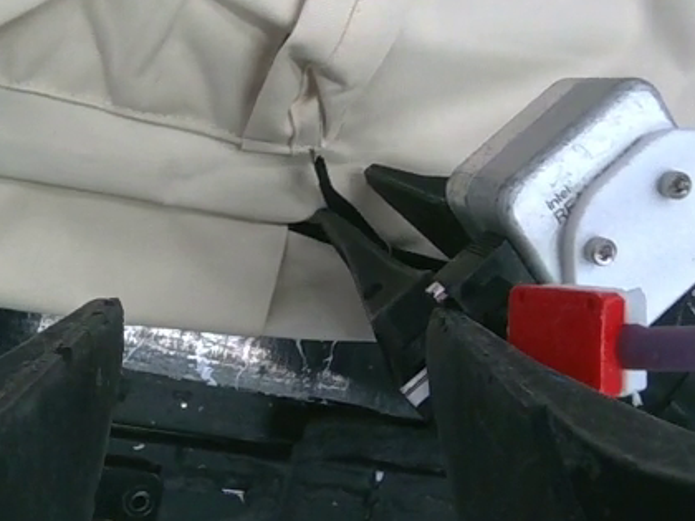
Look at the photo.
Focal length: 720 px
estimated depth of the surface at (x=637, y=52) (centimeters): 31
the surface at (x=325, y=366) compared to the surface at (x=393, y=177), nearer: surface at (x=393, y=177)
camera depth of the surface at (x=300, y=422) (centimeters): 35
